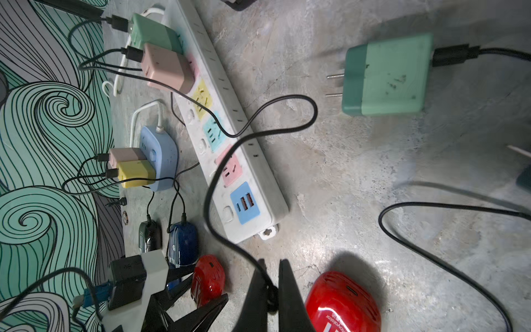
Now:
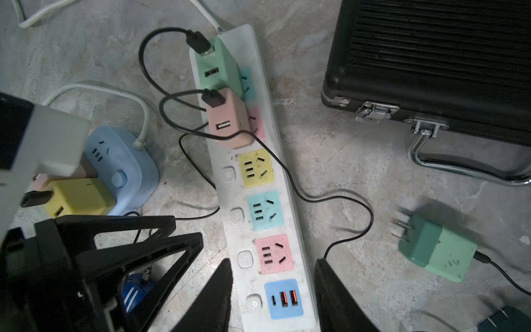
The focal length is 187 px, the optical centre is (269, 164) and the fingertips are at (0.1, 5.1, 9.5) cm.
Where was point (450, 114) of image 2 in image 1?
out of view
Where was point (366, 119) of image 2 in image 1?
out of view
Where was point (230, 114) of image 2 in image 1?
[149, 58]
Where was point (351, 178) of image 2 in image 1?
[284, 65]
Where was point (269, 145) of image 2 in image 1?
[202, 75]
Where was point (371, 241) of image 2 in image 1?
[321, 121]
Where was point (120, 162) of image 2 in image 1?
[151, 144]
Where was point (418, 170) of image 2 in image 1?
[348, 2]
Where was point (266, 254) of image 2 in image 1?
[224, 169]
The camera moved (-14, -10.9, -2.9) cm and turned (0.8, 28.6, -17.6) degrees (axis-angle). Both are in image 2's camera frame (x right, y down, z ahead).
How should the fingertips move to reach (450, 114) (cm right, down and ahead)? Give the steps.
In image 1: out of view, so can't triangulate
Estimated depth: about 15.2 cm
Right of the camera: about 14.7 cm
Down from the camera: about -3.7 cm
From the fingertips = (right, down, depth) - fingertips = (14.7, -3.7, 15.2) - (0.1, 5.1, 9.5) = (14.6, -8.8, 5.7) cm
Would closing now pinch that exact spot? no
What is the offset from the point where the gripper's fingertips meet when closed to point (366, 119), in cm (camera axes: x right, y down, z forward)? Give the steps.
In image 1: out of view, so can't triangulate
Estimated depth: about 18.1 cm
Right of the camera: about 9.4 cm
Down from the camera: about -4.0 cm
From the fingertips = (right, down, depth) - fingertips = (9.4, -4.0, 18.1) - (0.1, 5.1, 9.5) = (9.3, -9.1, 8.6) cm
Would closing now pinch that exact spot? no
